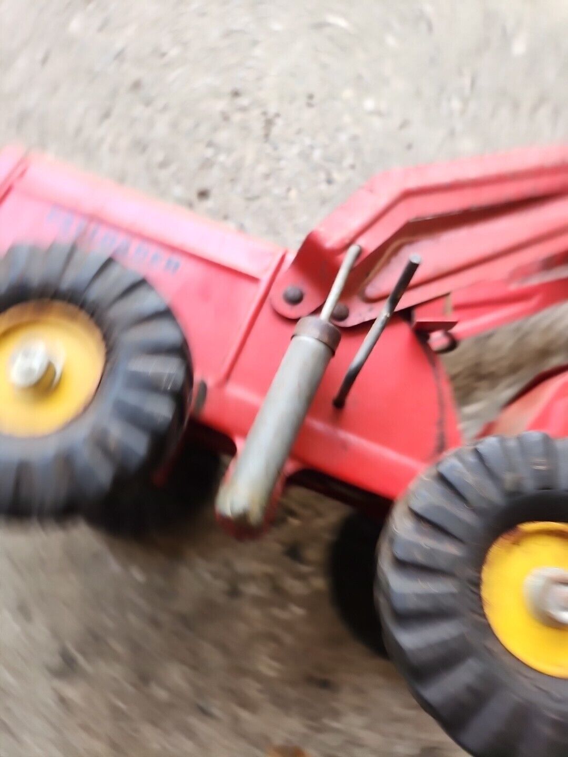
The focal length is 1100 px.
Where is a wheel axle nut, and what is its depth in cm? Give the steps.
Position in the image: (32, 366)
Edge pixels: (16, 350), (53, 385)
Apparent span = √((53 − 16)² + (385 − 350)²) = 51 px
Actual span ≈ 1.7 cm
Distance from the camera = focal length × actual span / apparent span = 1100 × 1.7 / 51 = 36.7 cm
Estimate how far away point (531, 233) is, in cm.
45.0
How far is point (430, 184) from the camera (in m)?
0.438
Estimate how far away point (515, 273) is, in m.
0.453
